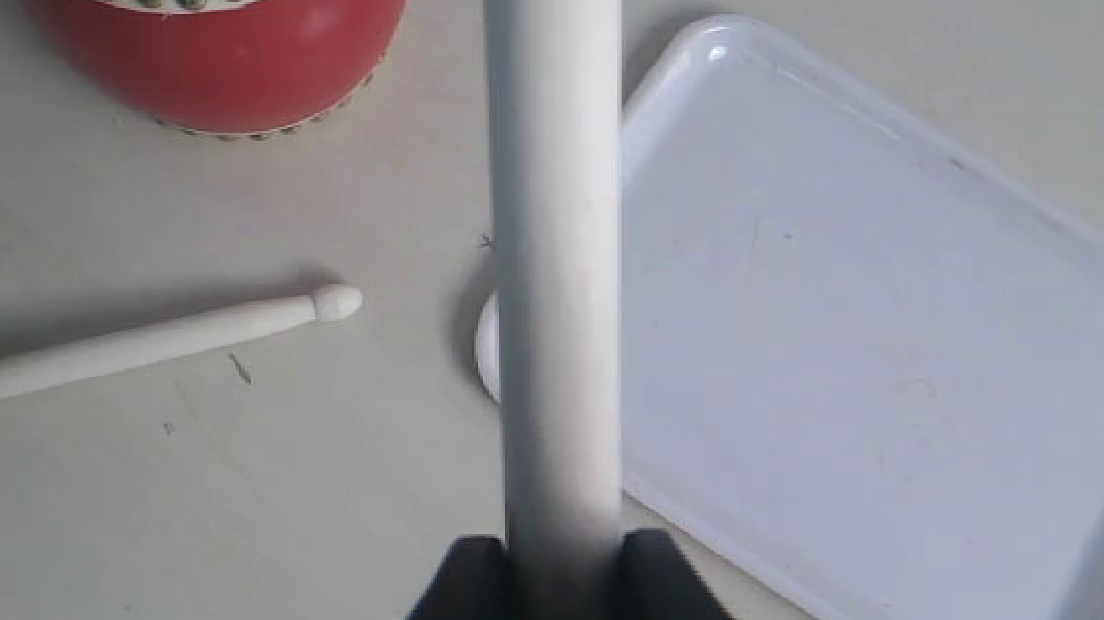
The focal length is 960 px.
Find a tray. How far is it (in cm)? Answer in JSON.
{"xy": [897, 388], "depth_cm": 38.3}
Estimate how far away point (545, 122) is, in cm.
9.5
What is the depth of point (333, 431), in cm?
35.9
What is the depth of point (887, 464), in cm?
37.6
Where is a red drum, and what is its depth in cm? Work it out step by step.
Position in the image: (228, 20)
Edge pixels: (40, 21), (398, 21)
Size in pixels = 398 - 40 = 358 px
Real size ≈ 11.5 cm
Depth = focal length × real size / size in pixels = 960 × 11.5 / 358 = 30.8 cm
